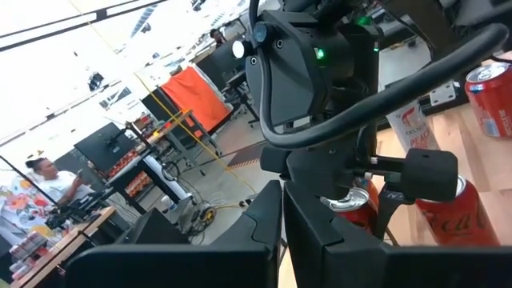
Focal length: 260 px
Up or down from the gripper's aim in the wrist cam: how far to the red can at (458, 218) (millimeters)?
down by 120
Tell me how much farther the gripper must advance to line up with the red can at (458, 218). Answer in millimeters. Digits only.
148
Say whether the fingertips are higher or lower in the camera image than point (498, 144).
lower
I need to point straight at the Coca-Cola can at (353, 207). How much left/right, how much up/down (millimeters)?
right by 87 and down by 95
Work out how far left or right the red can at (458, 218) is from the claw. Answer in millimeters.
right by 214
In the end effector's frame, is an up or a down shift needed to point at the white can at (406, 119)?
down
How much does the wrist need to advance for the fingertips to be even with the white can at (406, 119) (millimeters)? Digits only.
346
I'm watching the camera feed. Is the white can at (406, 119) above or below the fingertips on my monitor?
above
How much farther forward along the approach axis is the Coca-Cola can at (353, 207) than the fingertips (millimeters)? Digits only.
133
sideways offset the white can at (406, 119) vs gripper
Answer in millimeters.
right by 248
